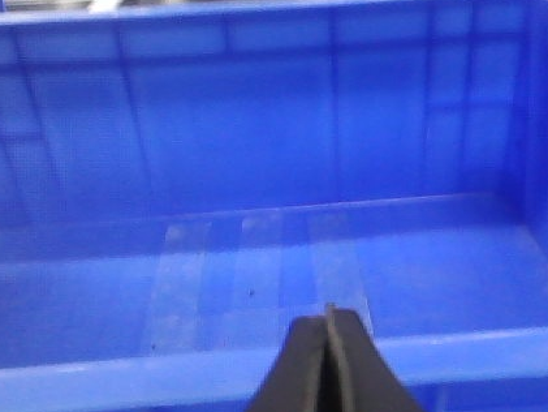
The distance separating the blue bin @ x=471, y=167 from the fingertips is 359 millimetres.
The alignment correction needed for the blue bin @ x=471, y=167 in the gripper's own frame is 111 millimetres right and 76 millimetres down.
